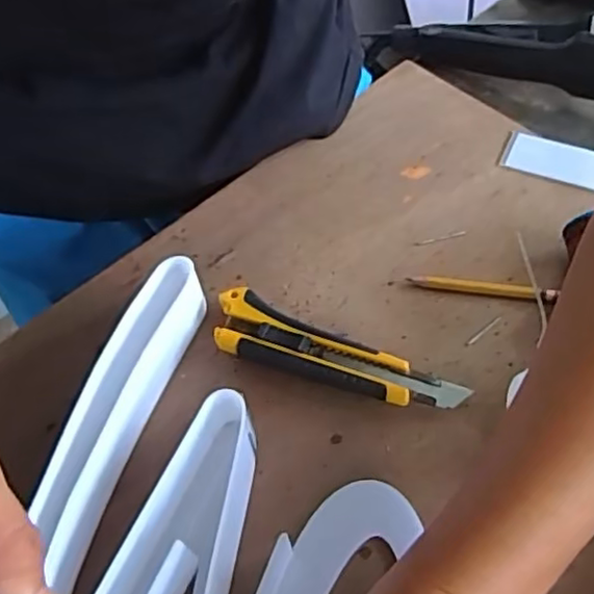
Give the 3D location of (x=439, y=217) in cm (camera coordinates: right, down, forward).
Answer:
(10.5, -5.7, 48.7)

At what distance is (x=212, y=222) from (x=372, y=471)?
221mm

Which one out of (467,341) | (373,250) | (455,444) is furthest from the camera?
(373,250)

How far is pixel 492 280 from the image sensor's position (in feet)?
1.468

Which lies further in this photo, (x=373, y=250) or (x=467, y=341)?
(x=373, y=250)

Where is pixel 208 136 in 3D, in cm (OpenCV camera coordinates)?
(-5.7, -10.8, 48.5)

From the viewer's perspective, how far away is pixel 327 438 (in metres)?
0.398

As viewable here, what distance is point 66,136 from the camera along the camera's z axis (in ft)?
1.571

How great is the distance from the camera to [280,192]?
0.515 metres

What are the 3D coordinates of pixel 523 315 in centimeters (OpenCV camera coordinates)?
(14.7, 1.2, 42.4)

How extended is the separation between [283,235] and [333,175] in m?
0.071

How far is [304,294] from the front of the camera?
0.459 metres

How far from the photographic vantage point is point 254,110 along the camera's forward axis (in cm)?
48.5

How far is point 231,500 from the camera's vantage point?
38.9cm

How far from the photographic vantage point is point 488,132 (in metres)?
0.531

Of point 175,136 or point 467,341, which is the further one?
point 175,136

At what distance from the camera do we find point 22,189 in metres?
0.538

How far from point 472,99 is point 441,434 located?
0.302m

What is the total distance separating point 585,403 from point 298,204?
311mm

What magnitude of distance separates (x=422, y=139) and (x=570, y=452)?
34.5 centimetres

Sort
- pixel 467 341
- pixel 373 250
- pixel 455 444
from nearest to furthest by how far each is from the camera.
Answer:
pixel 455 444 < pixel 467 341 < pixel 373 250

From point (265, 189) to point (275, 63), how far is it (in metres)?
0.089
